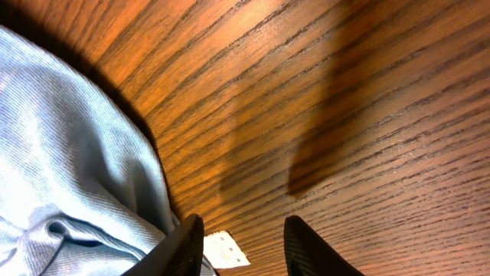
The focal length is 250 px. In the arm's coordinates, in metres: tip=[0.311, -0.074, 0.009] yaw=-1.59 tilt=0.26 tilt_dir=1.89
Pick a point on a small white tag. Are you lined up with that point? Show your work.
Small white tag: at (223, 253)
Going straight down, the gripper lands at: (252, 196)
Offset right in the picture ~ -0.015 m
Offset up in the picture ~ -0.045 m
Picture right, in the arm's axes = (cos(yaw), sin(yaw)) = (cos(-1.59), sin(-1.59)) = (-0.019, -1.000)
Picture up, in the arm's axes = (-sin(yaw), cos(yaw)) = (1.000, -0.019)
Move = offset right * picture right + offset up * picture up = -0.015 * (-0.019, -1.000) + (-0.045) * (1.000, -0.019) = (-0.045, 0.016) m
New position = tip + move = (0.311, -0.074) + (-0.045, 0.016) = (0.266, -0.058) m
Distance to move = sqrt((-0.045)**2 + 0.016**2) = 0.048 m
Lined up (within 0.02 m)? 0.048 >= 0.02, so no
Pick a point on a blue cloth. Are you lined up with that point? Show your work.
Blue cloth: at (87, 217)
Going straight down, the gripper lands at: (252, 196)
Offset right in the picture ~ -0.073 m
Offset up in the picture ~ -0.010 m
Picture right, in the arm's axes = (cos(yaw), sin(yaw)) = (cos(-1.59), sin(-1.59)) = (-0.019, -1.000)
Picture up, in the arm's axes = (-sin(yaw), cos(yaw)) = (1.000, -0.019)
Move = offset right * picture right + offset up * picture up = -0.073 * (-0.019, -1.000) + (-0.010) * (1.000, -0.019) = (-0.009, 0.073) m
New position = tip + move = (0.311, -0.074) + (-0.009, 0.073) = (0.302, -0.001) m
Distance to move = sqrt((-0.009)**2 + 0.073**2) = 0.074 m
Lined up (within 0.02 m)? 0.074 >= 0.02, so no
